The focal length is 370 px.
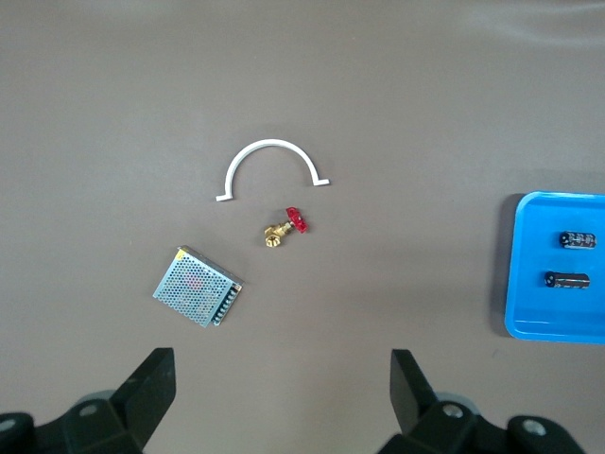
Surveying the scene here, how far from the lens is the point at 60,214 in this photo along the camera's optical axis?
0.667 meters

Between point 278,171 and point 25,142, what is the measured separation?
18.12 inches

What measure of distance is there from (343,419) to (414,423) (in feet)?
2.138

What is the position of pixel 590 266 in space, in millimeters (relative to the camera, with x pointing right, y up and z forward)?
(523, -65, 667)

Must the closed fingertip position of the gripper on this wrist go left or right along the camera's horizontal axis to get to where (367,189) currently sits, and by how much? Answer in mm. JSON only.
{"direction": "right", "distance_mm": 121}

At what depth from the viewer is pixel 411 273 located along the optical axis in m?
0.672

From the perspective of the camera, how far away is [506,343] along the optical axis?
0.681 m

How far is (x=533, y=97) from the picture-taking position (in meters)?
0.647

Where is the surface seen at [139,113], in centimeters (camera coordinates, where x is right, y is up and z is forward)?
(-29.8, 21.0, 65.2)

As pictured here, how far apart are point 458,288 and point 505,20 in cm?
48.3

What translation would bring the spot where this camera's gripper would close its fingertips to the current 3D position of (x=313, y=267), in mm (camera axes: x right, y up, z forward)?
(25, -4, 508)

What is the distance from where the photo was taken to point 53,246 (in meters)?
0.671

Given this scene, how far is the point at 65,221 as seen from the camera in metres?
0.668

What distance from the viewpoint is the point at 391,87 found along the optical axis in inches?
25.46

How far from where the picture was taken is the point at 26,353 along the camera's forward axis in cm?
68.7

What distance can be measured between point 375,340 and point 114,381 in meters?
0.500

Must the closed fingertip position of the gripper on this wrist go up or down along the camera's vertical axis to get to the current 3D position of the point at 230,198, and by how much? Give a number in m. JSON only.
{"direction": "up", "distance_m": 0.121}

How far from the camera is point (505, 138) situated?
0.653m

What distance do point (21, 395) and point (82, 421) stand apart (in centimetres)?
80.7

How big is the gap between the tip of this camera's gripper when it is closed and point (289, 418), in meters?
0.607

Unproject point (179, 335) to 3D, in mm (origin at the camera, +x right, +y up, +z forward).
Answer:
(-236, -195, 683)

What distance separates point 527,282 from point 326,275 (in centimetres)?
36.9
